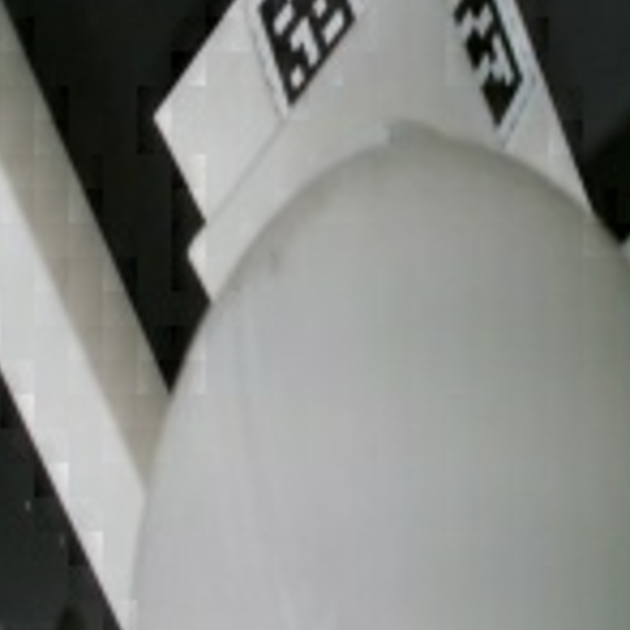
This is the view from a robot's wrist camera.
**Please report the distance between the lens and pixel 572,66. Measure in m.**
Roughly 0.183 m.

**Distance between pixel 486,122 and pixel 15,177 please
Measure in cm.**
Estimated: 11.5 cm.

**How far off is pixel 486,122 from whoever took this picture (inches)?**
Roughly 5.0 in from the viewpoint.

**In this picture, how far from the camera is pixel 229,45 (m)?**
Around 0.180 m.

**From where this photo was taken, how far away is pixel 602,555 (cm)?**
That's 5.7 cm.

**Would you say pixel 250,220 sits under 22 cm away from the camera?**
Yes.

